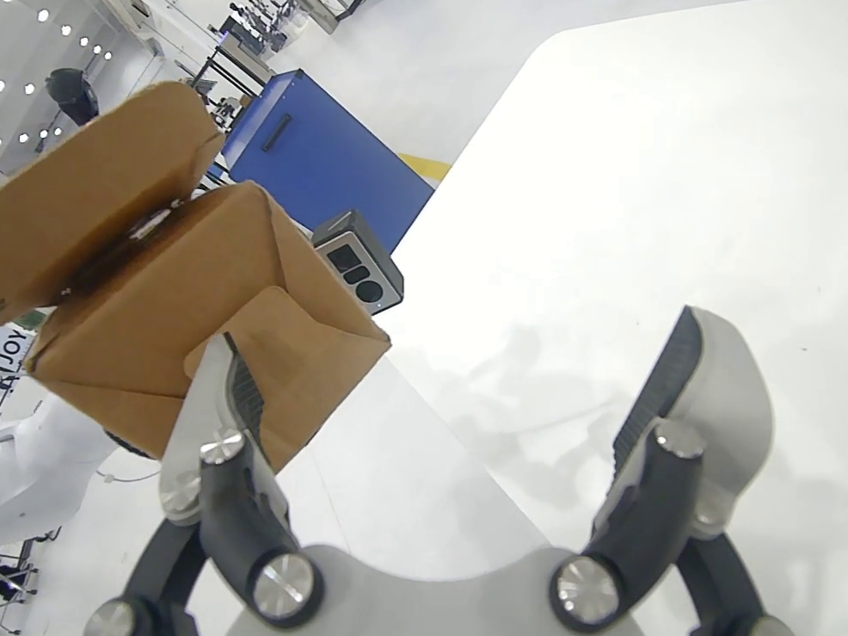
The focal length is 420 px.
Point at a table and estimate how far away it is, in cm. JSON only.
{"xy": [685, 174], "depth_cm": 41.3}
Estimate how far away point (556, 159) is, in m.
0.54
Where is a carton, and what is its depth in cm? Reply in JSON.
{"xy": [151, 286], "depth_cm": 11.7}
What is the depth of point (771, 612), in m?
0.23
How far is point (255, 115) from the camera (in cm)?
143.6
